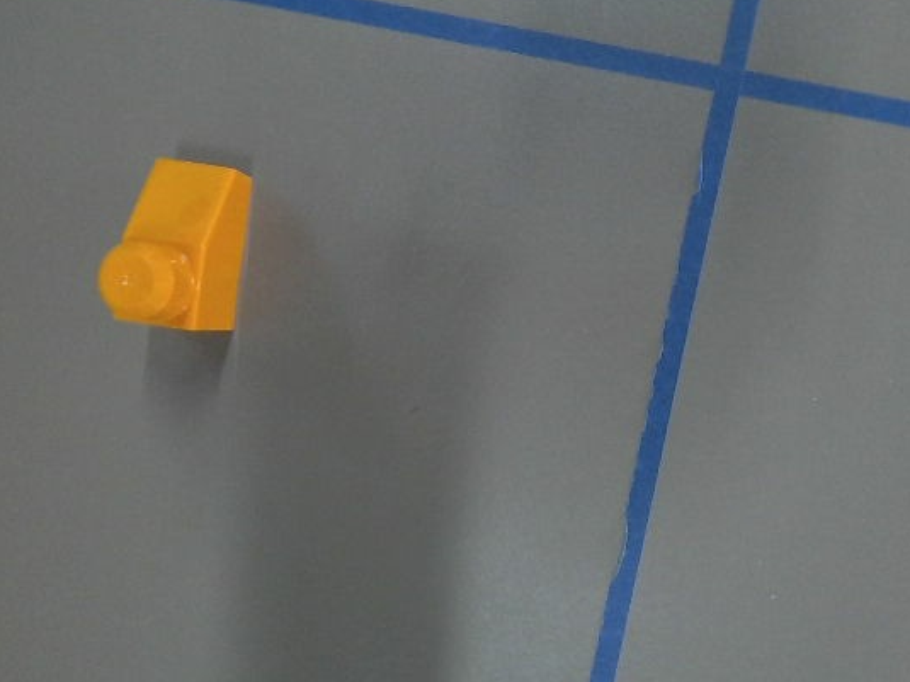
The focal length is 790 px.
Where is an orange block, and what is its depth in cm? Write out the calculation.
Pixel: (174, 271)
Edge pixels: (123, 236), (242, 253)
Size in pixels = √((242 - 123)² + (253 - 236)²) = 120 px
Actual size ≈ 4.4 cm
Distance = focal length × actual size / size in pixels = 790 × 4.4 / 120 = 29.0 cm
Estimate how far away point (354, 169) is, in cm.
31.7
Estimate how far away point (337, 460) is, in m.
0.324
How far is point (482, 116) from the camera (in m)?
0.315
